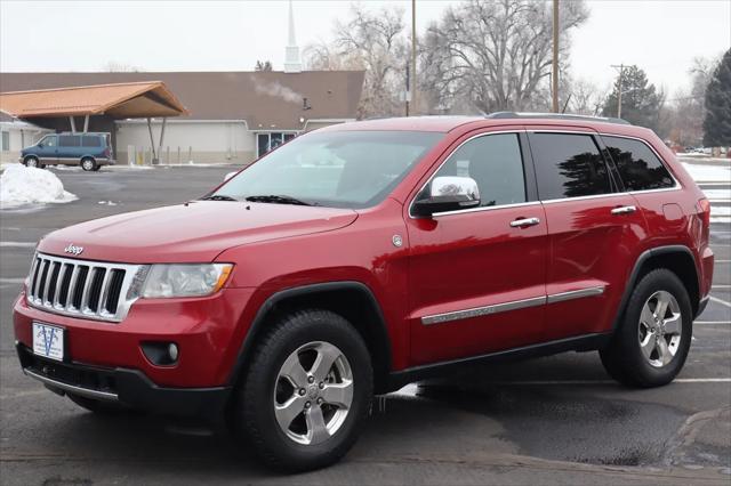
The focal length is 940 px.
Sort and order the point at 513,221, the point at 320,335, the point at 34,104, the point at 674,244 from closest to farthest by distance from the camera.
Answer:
the point at 320,335, the point at 513,221, the point at 674,244, the point at 34,104

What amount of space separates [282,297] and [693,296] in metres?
3.75

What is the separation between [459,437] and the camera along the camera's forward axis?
546 cm

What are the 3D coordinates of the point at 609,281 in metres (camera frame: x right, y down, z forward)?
(1.59, 0.25, 6.11)

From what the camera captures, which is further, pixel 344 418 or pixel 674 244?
pixel 674 244

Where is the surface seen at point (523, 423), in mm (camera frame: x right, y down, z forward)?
(968, 1108, 5738)

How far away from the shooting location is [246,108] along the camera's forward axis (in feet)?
214

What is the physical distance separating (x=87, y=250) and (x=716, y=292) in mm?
8527

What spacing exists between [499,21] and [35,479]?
73254 mm

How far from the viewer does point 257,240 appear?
4.55 meters

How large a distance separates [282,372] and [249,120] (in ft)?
201

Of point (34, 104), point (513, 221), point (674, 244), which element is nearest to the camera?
point (513, 221)

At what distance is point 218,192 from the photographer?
5.96 metres

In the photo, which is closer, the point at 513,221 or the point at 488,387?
the point at 513,221

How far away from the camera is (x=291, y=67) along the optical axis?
74.7 metres

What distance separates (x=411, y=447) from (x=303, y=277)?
130 centimetres

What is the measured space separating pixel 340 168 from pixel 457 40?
71001mm

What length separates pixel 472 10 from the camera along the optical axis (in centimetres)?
7438

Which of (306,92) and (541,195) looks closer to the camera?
(541,195)

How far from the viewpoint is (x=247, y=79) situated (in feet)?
222

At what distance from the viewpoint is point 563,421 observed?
5801 mm

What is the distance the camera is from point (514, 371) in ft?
23.6

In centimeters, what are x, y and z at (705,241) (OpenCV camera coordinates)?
(254, -1, 700)
